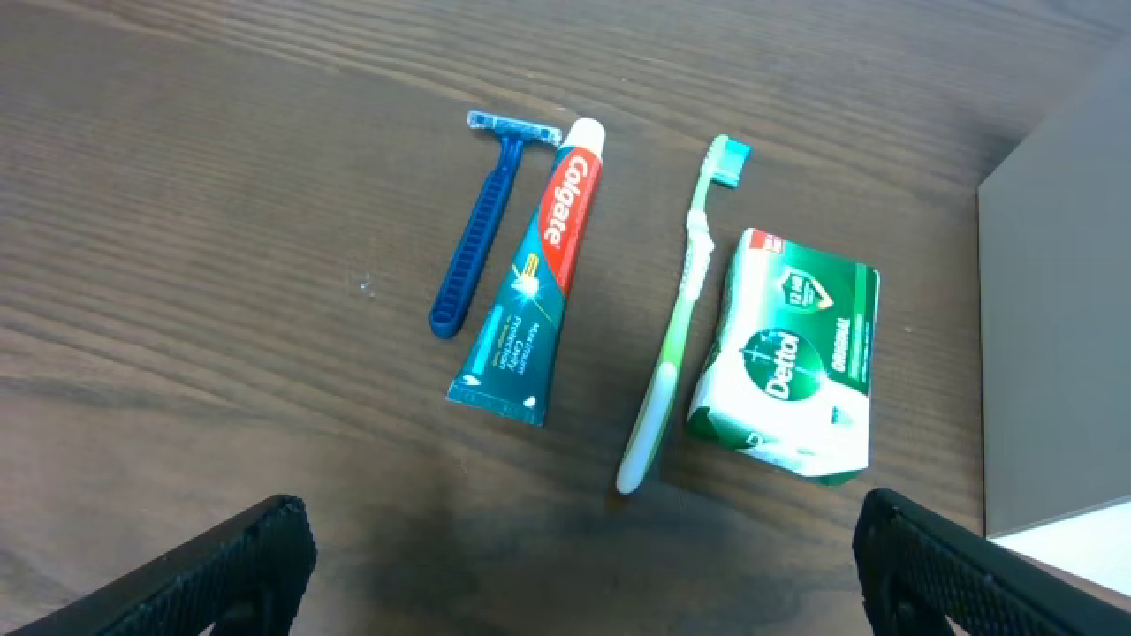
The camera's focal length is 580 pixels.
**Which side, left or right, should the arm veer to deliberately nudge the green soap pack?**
right

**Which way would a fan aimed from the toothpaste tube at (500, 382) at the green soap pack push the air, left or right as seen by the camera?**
right

